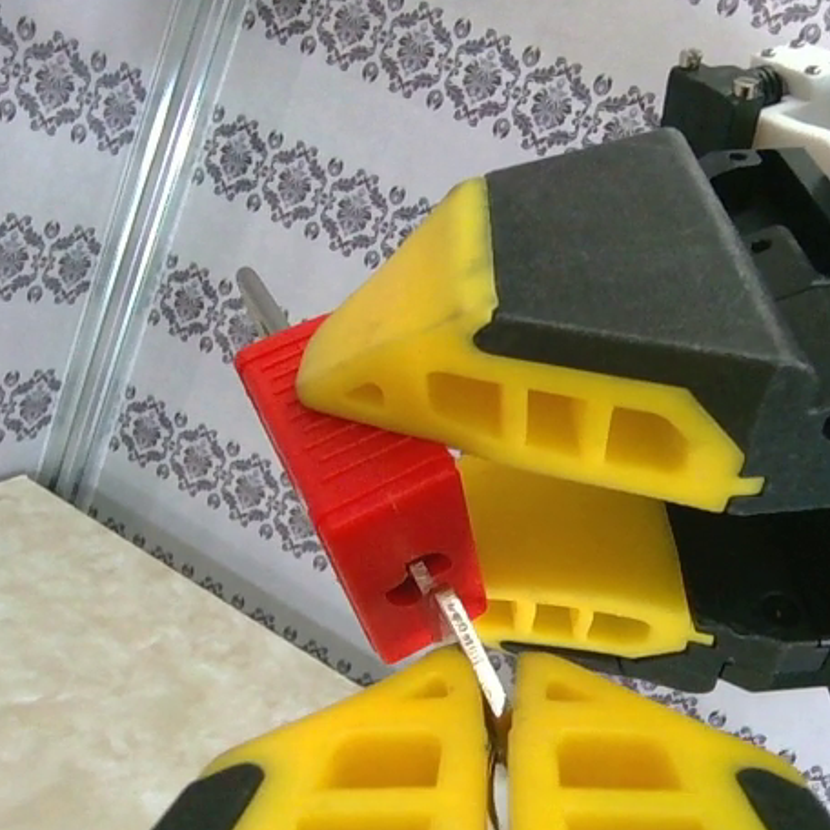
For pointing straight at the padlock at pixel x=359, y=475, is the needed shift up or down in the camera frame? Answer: up
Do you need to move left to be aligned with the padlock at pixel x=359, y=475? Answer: yep
